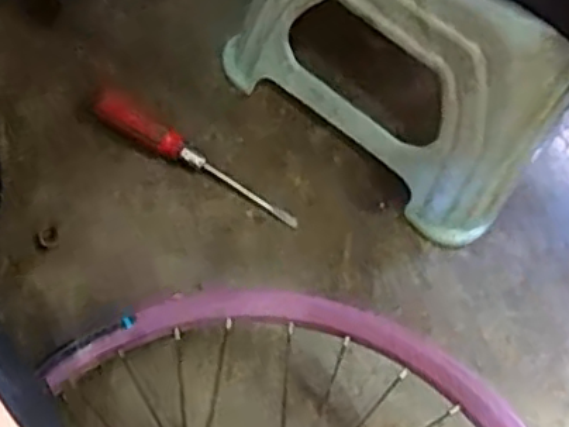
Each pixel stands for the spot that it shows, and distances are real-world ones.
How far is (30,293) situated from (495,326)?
37.5 centimetres

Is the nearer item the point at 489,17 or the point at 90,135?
the point at 489,17

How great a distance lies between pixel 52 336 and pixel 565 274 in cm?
43.0

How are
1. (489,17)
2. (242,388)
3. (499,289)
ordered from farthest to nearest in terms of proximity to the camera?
1. (499,289)
2. (242,388)
3. (489,17)

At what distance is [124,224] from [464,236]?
0.941 ft

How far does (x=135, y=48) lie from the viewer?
74.0cm

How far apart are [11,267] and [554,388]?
44.0 cm

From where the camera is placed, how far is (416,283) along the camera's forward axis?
0.671 m

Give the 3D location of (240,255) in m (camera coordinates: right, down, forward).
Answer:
(-0.038, 0.035, 0.658)

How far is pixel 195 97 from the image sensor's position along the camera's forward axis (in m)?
0.719

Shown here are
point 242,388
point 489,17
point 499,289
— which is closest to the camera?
point 489,17

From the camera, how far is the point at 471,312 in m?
0.667

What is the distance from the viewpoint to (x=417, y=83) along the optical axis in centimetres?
71.9

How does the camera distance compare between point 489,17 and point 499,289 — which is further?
point 499,289

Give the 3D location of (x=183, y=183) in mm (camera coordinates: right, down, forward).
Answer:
(-88, -26, 673)

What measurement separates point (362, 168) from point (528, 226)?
151 millimetres

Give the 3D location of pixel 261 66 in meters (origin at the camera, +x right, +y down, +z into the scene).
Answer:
(-0.022, -0.130, 0.689)

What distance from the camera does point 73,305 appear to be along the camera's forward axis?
60.3 centimetres

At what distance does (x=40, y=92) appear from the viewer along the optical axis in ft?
2.216

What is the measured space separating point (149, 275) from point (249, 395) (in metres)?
0.120

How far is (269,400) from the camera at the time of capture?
61.2 centimetres

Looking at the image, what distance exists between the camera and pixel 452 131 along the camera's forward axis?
0.600 meters

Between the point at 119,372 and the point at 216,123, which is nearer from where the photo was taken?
the point at 119,372
